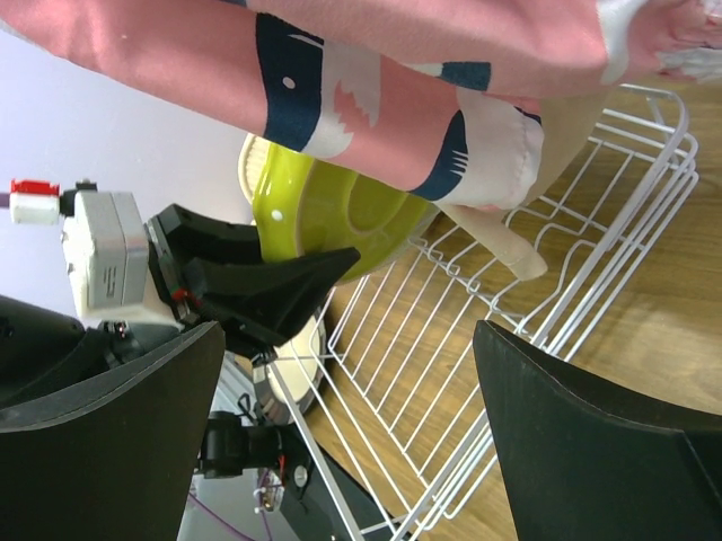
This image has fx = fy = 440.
Based on this wrist cam shot, is the rack at (399, 406) left of where the TCP is now?
Nope.
In 3D, how far are the fingertips from the green plate at (314, 207)? (in centimeters) A rough figure will do. Digits only.
15
How far is the rack at (399, 406) beyond where the jaws currently end, along the gripper axis? (in centimeters) A rough figure will do. Digits only.
13
